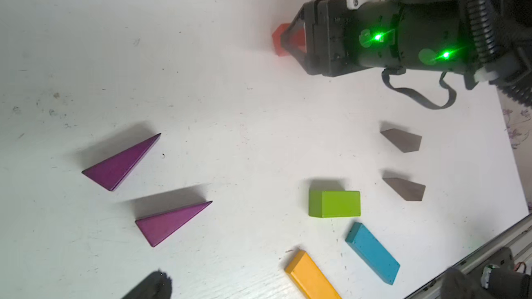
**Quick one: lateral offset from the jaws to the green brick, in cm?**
It's 2.7 centimetres to the right.

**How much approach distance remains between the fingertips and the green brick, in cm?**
19.5 centimetres ahead.

